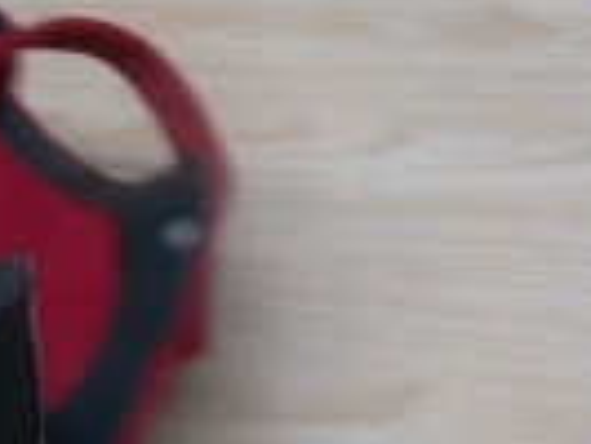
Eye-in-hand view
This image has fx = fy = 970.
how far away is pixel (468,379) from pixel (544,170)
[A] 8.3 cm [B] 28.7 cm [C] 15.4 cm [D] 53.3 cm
[A] 8.3 cm
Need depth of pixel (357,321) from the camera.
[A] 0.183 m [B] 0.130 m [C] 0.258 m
[C] 0.258 m
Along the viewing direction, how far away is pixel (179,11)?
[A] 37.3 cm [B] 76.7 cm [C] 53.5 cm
[A] 37.3 cm
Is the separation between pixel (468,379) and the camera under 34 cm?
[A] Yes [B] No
[A] Yes
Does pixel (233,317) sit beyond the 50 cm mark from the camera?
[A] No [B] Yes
[A] No
